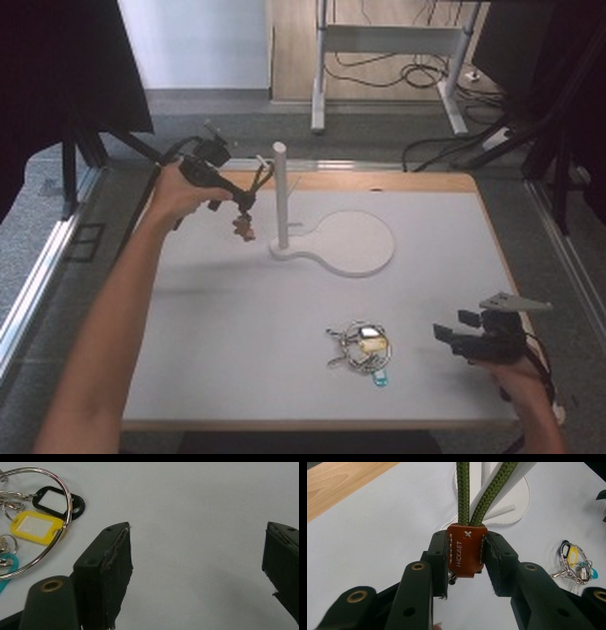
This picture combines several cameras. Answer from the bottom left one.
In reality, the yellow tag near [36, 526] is 2.3 centimetres wide.
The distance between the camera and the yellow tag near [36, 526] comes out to 17.3 centimetres.
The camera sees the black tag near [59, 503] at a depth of 18.1 centimetres.
